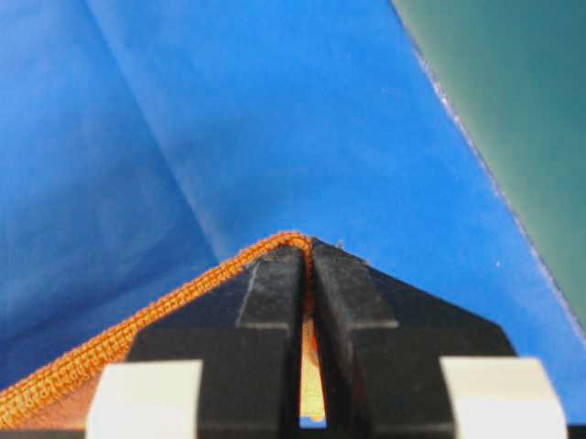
(1) Need depth of the spot at (87, 131) from the camera. Answer in centimeters. Use a full sentence.
Solution: The estimated depth of the spot at (87, 131) from the camera is 31.6 centimetres.
(2) What's the z-distance of the spot at (44, 341) from the camera? Answer in centimeters. Use a full sentence.
Solution: Looking through the camera, the spot at (44, 341) is about 28.6 centimetres away.
(3) What's the depth to the spot at (98, 62)? Answer in centimeters. Use a full sentence.
Solution: The spot at (98, 62) has a depth from the camera of 32.8 centimetres.
(4) How far is the spot at (283, 14) located from the spot at (190, 155)? Answer in centimeters. Use a full sentence.
Solution: The actual distance between the spot at (283, 14) and the spot at (190, 155) is close to 10.6 centimetres.
(5) Guess how far the spot at (190, 155) is from the lens. Answer in centimeters. Use a full sentence.
Solution: The camera is separated from the spot at (190, 155) by 32.3 centimetres.
